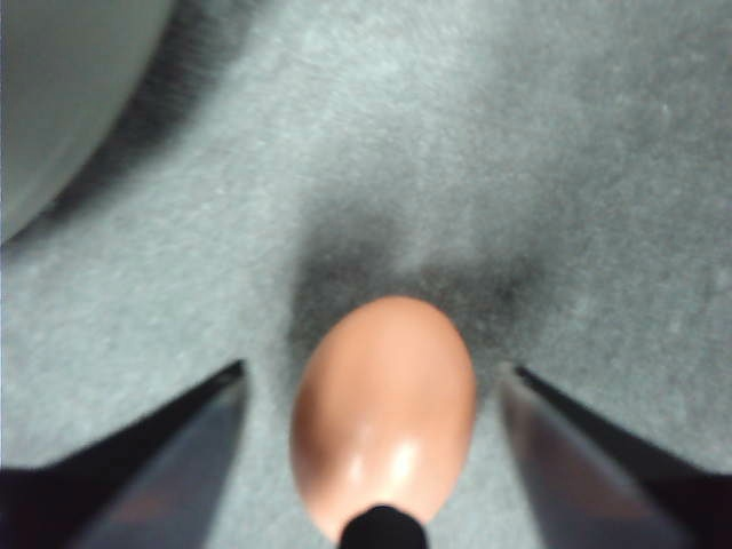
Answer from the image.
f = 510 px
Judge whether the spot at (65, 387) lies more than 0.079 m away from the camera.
yes

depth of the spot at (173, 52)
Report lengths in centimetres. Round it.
15 cm

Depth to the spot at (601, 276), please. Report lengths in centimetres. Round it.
14 cm

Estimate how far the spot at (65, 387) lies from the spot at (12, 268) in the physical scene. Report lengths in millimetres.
40 mm

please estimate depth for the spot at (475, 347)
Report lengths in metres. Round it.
0.14 m

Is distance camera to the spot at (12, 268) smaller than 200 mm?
yes

